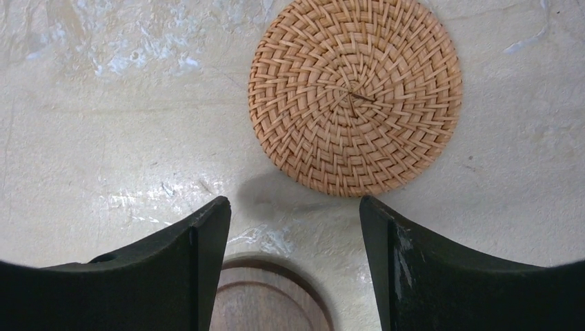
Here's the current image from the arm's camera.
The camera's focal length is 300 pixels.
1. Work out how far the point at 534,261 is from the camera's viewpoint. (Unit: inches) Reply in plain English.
Roughly 5.8 inches.
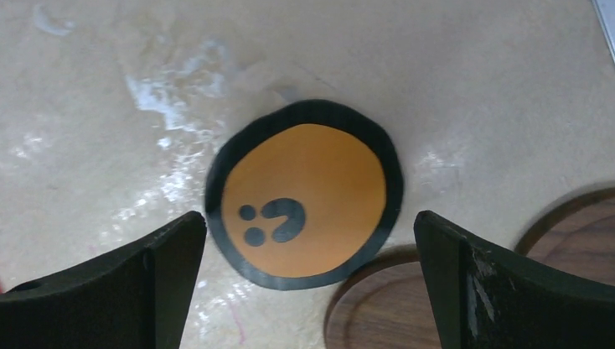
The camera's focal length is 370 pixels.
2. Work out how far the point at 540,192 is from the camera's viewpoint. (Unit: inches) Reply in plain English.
Roughly 6.2 inches.
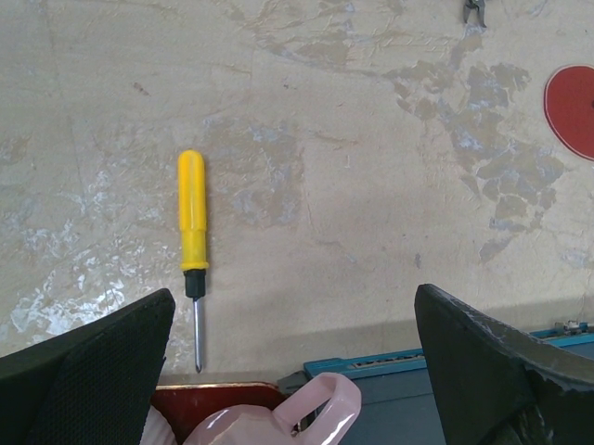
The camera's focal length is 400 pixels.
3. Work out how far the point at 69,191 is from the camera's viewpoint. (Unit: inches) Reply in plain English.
Roughly 10.8 inches.
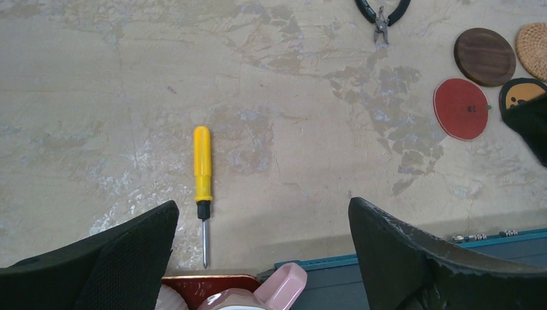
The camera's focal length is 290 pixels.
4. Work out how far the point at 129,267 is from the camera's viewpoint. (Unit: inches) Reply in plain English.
Roughly 3.9 inches.
